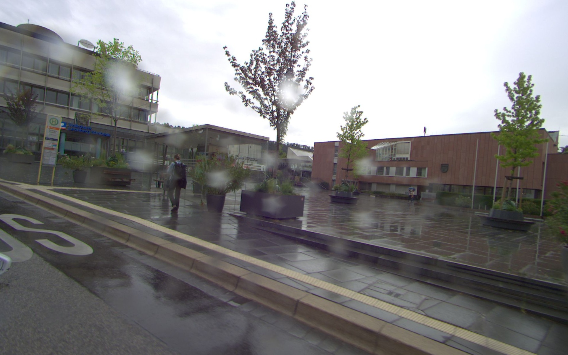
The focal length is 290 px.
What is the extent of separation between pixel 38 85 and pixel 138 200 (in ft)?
125

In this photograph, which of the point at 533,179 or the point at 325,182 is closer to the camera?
the point at 533,179

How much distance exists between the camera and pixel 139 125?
4415 cm

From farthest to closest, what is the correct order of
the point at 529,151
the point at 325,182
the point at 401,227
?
the point at 325,182 > the point at 529,151 > the point at 401,227

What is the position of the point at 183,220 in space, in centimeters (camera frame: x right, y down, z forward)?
(-268, 88, 766)

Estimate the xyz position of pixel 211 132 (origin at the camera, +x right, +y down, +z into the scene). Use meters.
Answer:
(-2.92, -2.00, 11.51)

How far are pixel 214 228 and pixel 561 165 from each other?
4193cm

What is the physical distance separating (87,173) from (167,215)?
1043 centimetres

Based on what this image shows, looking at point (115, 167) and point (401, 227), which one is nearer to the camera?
point (401, 227)

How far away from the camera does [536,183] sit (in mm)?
33237

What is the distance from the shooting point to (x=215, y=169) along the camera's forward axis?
8583mm

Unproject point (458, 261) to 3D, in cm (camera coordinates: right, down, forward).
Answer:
(338, 143, 569)

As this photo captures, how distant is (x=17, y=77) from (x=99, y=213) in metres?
40.7

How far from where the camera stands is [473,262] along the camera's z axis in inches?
225

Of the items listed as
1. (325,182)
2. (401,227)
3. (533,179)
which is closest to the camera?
(401,227)

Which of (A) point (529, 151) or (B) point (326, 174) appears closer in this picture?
(A) point (529, 151)

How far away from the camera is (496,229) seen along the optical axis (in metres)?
13.9

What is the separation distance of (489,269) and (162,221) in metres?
7.02

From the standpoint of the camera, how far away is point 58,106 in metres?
38.5

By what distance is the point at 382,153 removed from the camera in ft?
231

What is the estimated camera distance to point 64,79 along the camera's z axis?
38.0 meters

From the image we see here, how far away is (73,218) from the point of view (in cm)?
728

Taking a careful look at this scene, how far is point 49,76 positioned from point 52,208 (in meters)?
40.9
